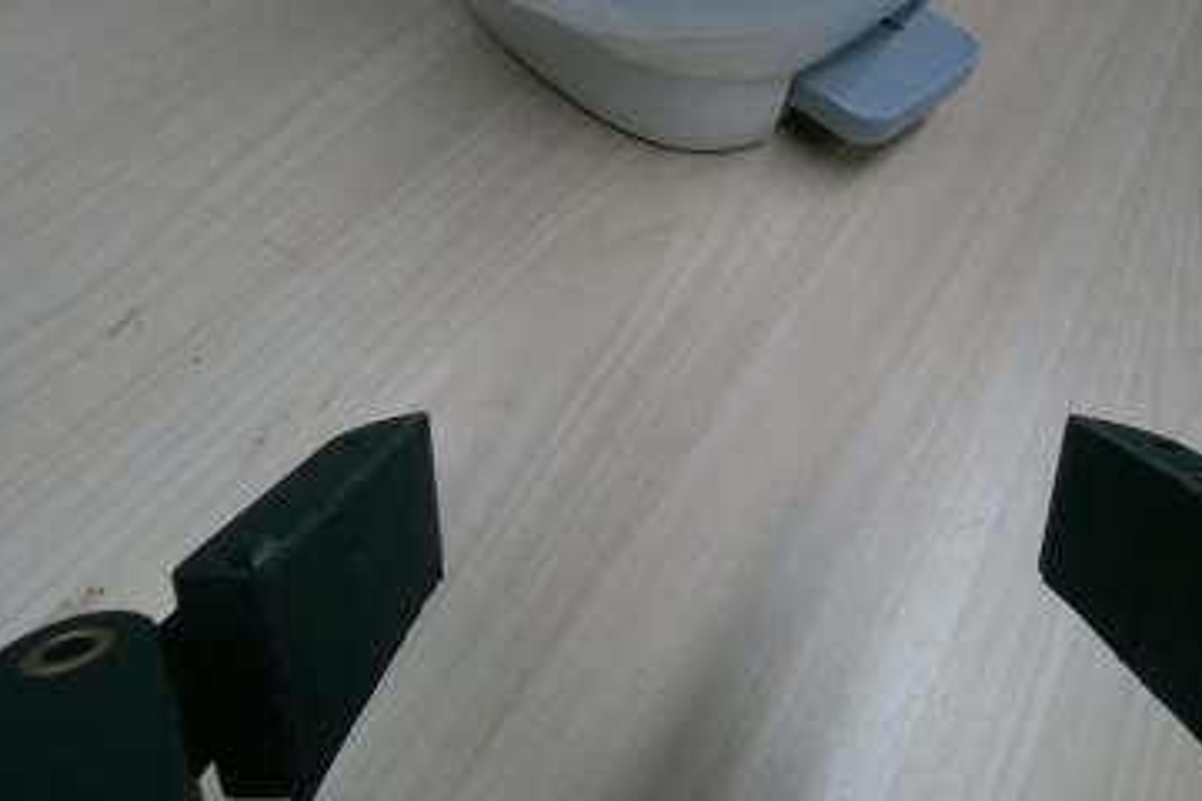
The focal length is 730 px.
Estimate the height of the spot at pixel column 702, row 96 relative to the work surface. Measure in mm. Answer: 26
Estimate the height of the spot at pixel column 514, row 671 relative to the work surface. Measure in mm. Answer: 0
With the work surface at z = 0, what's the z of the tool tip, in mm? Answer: 79
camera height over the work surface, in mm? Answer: 181
